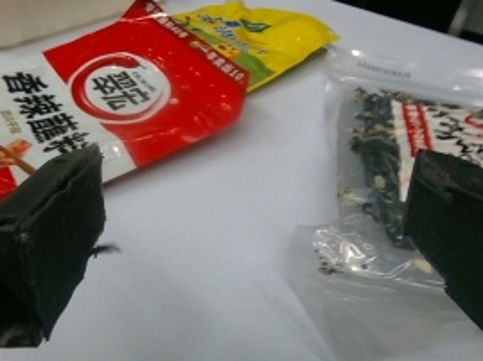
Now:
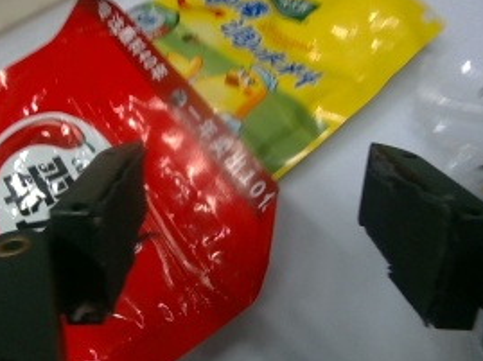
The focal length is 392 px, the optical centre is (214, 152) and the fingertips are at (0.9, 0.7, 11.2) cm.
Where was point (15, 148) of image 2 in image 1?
[96, 67]
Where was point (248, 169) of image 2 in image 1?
[234, 70]
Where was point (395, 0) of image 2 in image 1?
[314, 24]
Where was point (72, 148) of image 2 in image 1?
[132, 67]
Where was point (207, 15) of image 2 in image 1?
[205, 23]
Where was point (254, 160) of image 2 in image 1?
[237, 66]
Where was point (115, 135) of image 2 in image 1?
[157, 61]
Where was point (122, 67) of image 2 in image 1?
[160, 33]
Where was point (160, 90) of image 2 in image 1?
[184, 42]
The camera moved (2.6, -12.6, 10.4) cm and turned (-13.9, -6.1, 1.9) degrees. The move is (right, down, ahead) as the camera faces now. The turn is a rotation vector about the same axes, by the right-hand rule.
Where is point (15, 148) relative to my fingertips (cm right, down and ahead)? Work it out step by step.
In image 1: (96, 67)
Lens distortion: small
With the camera's turn undone = (96, 67) rotated by (13.9, 6.1, -1.9) degrees = (128, -33)
Shift in y = -33 - 148 = -181 px
Pixels from centre = -33 - 152 = -185 px
Depth = (focal length · move down - pixels from centre · move ahead) / shift = (392 · (-12.6) - (-185) · 10.4) / (-181) = (-4939.2 - (-1924)) / (-181) = -3015.2 / (-181) = 16.7 cm
Right of the camera = (x - centre x) · depth / focal length = (15 - 214) · 16.7 / 392 = -8.5 cm
Down from the camera = (y - centre y) · depth / focal length = (148 - 152) · 16.7 / 392 = -0.2 cm
From the fingertips = (right, down, depth) - fingertips = (-8.5, -0.2, 16.7) - (0.9, 0.7, 11.2) = (-9.4, -0.9, 5.5) cm
Is that point where the fingertips would close? no
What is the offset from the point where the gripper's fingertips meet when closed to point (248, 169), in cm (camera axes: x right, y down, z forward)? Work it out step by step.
In image 1: (234, 70)
Lens distortion: small
With the camera's turn undone = (234, 70) rotated by (13.9, 6.1, -1.9) degrees = (275, -40)
Shift in y = -40 - 169 = -209 px
Pixels from centre = -40 - 152 = -192 px
Depth = (focal length · move down - pixels from centre · move ahead) / shift = (392 · (-12.6) - (-192) · 10.4) / (-209) = (-4939.2 - (-1996.8)) / (-209) = -2942.4 / (-209) = 14.1 cm
Right of the camera = (x - centre x) · depth / focal length = (248 - 214) · 14.1 / 392 = 1.2 cm
Down from the camera = (y - centre y) · depth / focal length = (169 - 152) · 14.1 / 392 = 0.6 cm
From the fingertips = (right, down, depth) - fingertips = (1.2, 0.6, 14.1) - (0.9, 0.7, 11.2) = (0.3, -0.1, 2.9) cm
Is that point where the fingertips would close? no
